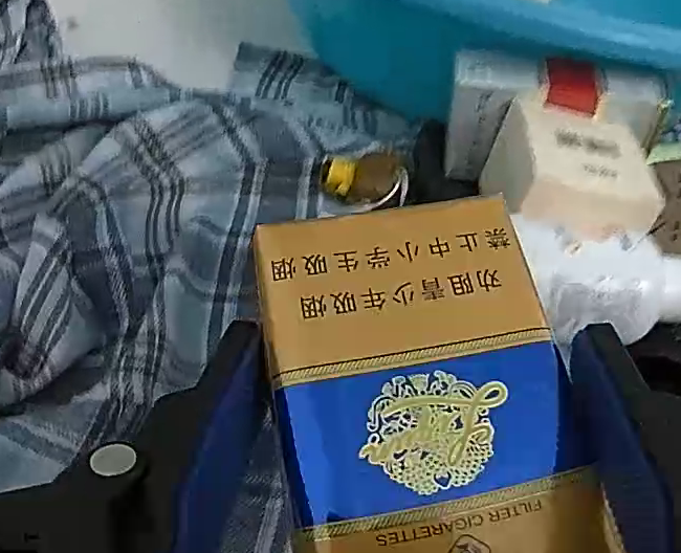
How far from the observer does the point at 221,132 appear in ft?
0.862

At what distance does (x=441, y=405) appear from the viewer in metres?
0.107

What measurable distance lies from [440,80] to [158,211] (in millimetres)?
133

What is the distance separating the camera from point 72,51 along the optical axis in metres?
0.338

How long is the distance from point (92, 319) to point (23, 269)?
2.9cm

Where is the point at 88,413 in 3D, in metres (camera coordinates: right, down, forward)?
(-0.071, 0.040, 0.169)

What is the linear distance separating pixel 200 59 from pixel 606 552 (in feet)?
1.068

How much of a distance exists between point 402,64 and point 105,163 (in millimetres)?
137

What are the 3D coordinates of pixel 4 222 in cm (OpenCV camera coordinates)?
(-11.5, -1.4, 19.8)

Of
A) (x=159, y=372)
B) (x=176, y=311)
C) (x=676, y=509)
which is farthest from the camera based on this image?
(x=176, y=311)

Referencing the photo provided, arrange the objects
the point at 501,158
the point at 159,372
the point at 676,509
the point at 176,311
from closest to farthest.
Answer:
the point at 676,509
the point at 159,372
the point at 176,311
the point at 501,158

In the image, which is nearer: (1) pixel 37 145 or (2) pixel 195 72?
(1) pixel 37 145

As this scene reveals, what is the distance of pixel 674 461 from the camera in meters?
0.078

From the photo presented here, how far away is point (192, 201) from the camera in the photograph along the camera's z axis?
0.261 m

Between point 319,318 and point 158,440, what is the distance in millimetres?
38

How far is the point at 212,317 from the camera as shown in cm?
22.8

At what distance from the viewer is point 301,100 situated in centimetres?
32.4

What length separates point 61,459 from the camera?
0.161 meters

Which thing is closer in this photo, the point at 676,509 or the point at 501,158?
the point at 676,509

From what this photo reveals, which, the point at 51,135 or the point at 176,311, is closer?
the point at 176,311

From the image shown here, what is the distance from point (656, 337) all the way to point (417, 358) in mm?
129

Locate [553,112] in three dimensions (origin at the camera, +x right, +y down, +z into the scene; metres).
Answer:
(0.080, -0.061, 0.226)

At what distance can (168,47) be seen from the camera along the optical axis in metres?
0.352
